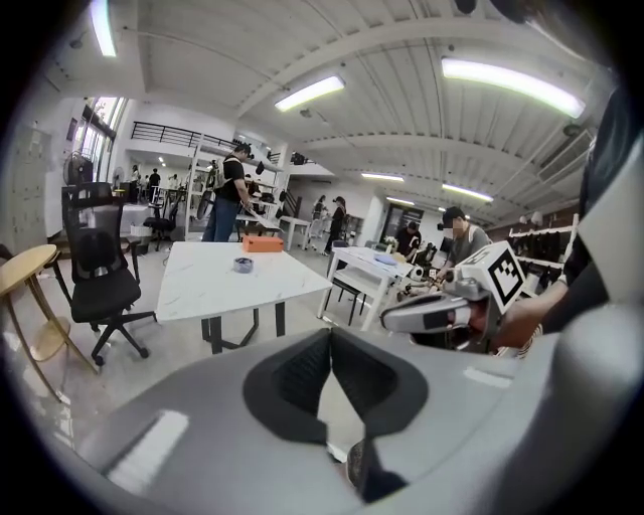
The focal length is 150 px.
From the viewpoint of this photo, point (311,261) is 3297 millimeters away.
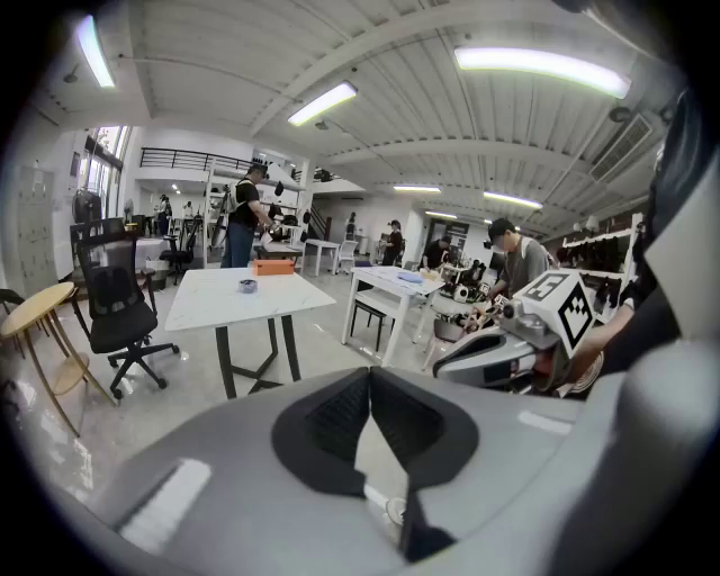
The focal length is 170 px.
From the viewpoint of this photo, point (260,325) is 1613 millimeters away.
